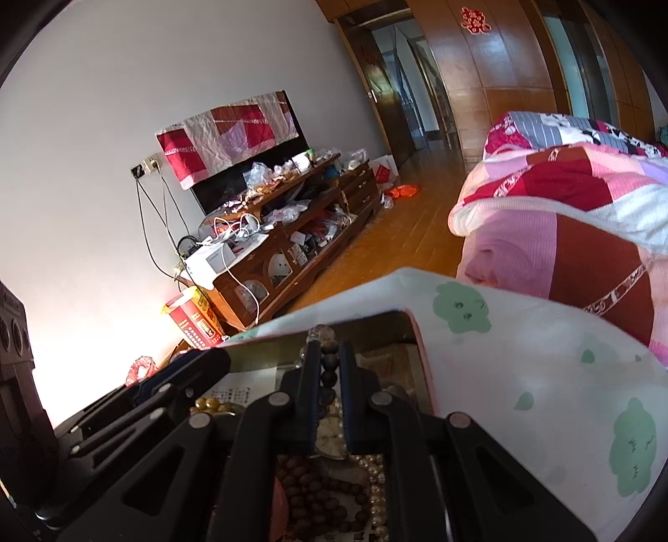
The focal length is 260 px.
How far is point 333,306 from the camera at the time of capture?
0.244 metres

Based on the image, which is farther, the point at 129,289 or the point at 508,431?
the point at 129,289

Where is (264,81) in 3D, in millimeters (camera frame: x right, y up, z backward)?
(-465, 1518, -1430)

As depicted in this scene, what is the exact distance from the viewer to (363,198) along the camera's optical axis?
172.7cm

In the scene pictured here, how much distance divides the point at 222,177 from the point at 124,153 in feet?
2.014

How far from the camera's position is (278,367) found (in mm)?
201

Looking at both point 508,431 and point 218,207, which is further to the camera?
point 218,207

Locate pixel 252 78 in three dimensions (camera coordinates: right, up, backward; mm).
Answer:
(-536, 1508, -1359)

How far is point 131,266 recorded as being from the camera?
1052 mm

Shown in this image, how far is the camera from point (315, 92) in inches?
70.68

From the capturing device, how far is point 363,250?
1527 millimetres

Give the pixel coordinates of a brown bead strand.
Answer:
(313, 491)

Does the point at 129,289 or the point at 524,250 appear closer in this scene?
the point at 524,250

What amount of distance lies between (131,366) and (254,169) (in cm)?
131.4

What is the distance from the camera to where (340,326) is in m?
0.164

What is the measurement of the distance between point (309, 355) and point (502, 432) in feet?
0.402

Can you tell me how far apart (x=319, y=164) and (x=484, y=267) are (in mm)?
1243

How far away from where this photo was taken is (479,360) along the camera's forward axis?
5.63 inches
